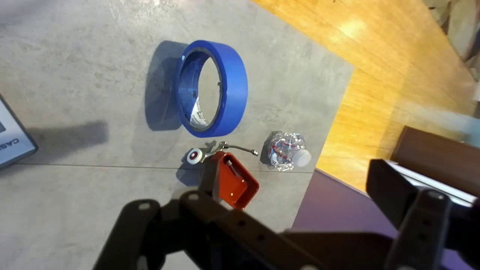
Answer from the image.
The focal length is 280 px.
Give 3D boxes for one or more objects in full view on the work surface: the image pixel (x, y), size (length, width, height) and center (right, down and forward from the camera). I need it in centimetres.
1. blue tape roll: [233, 81], [9.1, 2.9, 9.3], [-3.6, -4.6, 27.7] cm

